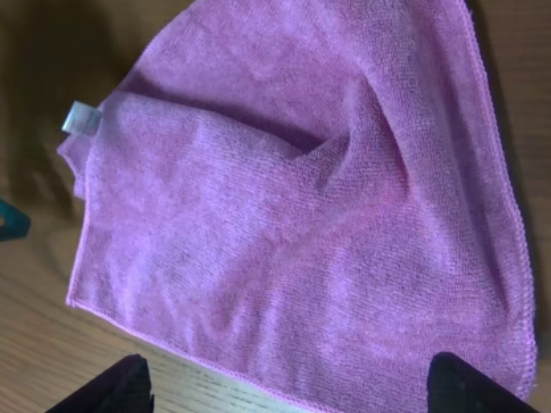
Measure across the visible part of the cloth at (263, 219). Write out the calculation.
Actual size ≈ 25.3 cm
Opposite edges: (85, 219), (521, 219)
Apparent size = 521 - 85 = 436 px
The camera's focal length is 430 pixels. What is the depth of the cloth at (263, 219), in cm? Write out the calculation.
Depth = focal length · actual size / apparent size = 430 · 25.3 / 436 = 25.0 cm
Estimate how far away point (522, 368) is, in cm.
18.5
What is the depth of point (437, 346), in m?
0.207
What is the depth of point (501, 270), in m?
0.199
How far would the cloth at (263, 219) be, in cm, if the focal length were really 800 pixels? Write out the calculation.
Depth = focal length · actual size / apparent size = 800 · 25.3 / 436 = 46.4 cm
